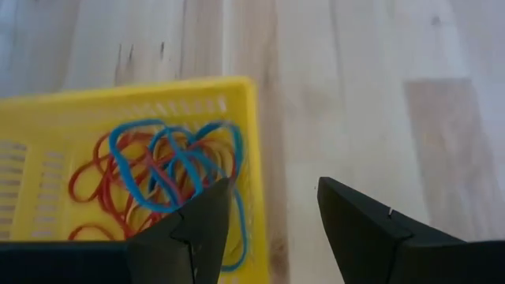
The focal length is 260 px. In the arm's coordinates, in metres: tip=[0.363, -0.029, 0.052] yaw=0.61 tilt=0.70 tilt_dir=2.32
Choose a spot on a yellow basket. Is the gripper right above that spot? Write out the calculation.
Yellow basket: pixel (53, 126)
Where the gripper would land: (281, 205)
Error right in the picture ≈ -0.145 m
Error up in the picture ≈ 0.046 m
Picture right, in the arm's axes = (cos(yaw), sin(yaw)) = (cos(0.61), sin(0.61)) = (0.820, 0.573)
Picture up, in the arm's axes = (-sin(yaw), cos(yaw)) = (-0.573, 0.820)
Move = error right · picture right + error up · picture up = -0.145 · (0.820, 0.573) + 0.046 · (-0.573, 0.820) = (-0.145, -0.045) m
New position = tip + move = (0.363, -0.029) + (-0.145, -0.045) = (0.218, -0.074) m
Distance to move = √((-0.145)² + (-0.045)²) = 0.152 m
Lined up (within 0.02 m)? 0.152 ≥ 0.02, so no
